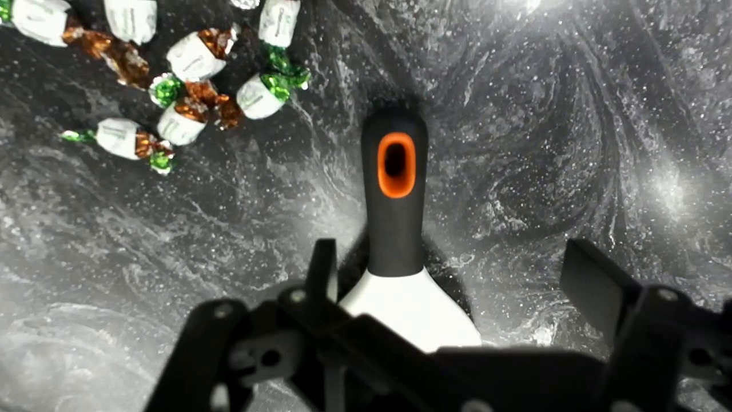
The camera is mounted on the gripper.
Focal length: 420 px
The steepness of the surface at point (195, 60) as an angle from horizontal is 3 deg.
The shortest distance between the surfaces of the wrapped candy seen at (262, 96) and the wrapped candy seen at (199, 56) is 1.2 centimeters.
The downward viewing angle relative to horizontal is 57 deg.
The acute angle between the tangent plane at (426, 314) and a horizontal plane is 14 deg.
